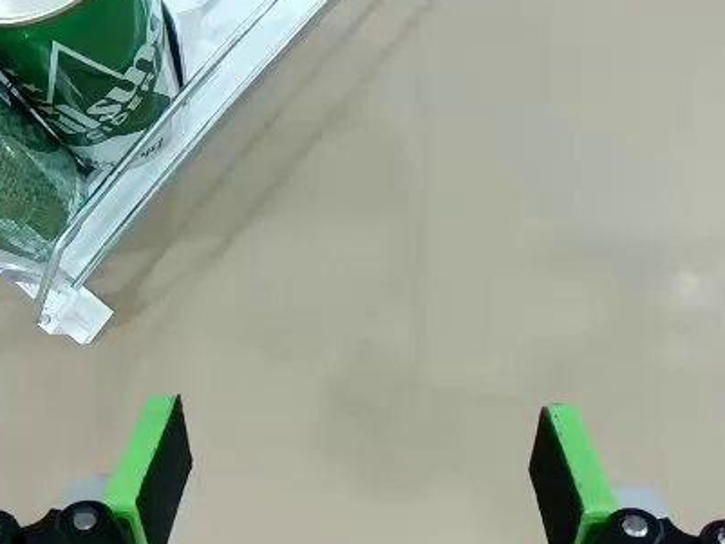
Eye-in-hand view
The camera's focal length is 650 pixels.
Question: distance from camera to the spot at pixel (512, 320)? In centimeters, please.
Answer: 27.8 cm

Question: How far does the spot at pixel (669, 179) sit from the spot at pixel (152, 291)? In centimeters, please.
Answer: 24.8 cm

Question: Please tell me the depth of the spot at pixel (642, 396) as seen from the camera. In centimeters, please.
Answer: 28.6 cm

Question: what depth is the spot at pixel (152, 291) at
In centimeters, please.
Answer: 25.5 cm

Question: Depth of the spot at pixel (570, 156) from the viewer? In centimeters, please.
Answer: 29.0 cm

